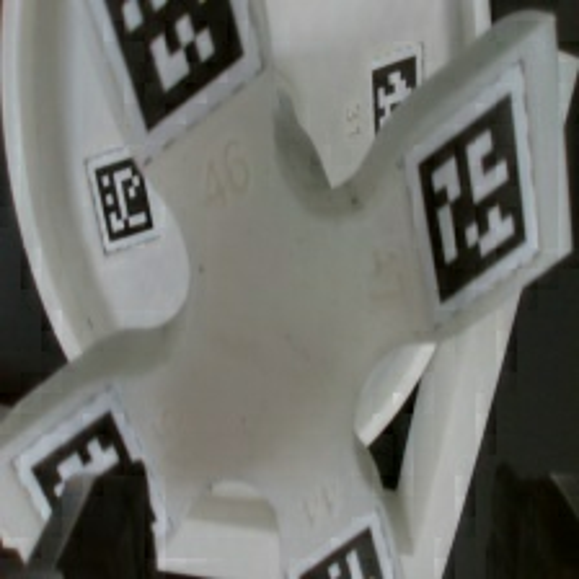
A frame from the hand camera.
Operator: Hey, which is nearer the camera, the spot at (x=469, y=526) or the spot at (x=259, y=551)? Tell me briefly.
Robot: The spot at (x=259, y=551) is closer to the camera.
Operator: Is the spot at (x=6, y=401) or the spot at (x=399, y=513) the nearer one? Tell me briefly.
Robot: the spot at (x=6, y=401)
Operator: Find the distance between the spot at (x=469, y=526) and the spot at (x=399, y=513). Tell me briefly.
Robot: Around 5.6 cm.
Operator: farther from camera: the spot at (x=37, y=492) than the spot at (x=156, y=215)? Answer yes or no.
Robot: No
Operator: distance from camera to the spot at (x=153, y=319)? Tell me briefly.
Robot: 19.9 cm, roughly.
